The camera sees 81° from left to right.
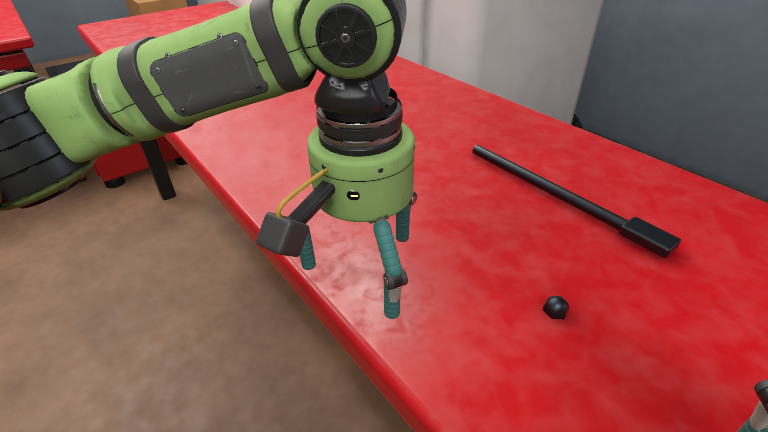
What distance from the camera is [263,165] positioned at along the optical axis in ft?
3.135

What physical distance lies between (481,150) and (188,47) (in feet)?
2.425

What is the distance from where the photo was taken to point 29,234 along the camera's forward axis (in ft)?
7.020

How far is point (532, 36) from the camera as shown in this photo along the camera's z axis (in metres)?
1.836

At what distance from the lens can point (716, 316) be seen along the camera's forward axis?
2.038 feet

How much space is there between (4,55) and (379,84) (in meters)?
2.515

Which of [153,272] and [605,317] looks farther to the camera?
[153,272]

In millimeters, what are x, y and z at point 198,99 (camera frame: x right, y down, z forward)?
(-129, -81, 311)

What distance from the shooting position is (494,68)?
1.783m

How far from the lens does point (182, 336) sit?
1.658 meters

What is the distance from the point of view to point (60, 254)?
2.024 m

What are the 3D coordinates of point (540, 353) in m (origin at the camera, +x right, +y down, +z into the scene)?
(0.202, 0.177, 0.579)

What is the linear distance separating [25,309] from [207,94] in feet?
6.580

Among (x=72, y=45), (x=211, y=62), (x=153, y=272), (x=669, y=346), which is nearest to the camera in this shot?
(x=211, y=62)

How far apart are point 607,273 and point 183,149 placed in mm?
909

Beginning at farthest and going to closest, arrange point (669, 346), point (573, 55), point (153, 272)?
1. point (573, 55)
2. point (153, 272)
3. point (669, 346)

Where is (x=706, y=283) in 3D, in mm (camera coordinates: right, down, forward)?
(481, 101, 670)

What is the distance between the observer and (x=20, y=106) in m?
0.312

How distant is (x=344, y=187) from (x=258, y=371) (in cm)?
139.2

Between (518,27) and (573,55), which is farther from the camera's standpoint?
(573,55)

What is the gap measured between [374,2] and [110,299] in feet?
6.406

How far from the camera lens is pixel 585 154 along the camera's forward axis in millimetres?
971

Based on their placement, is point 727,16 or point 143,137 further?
point 727,16
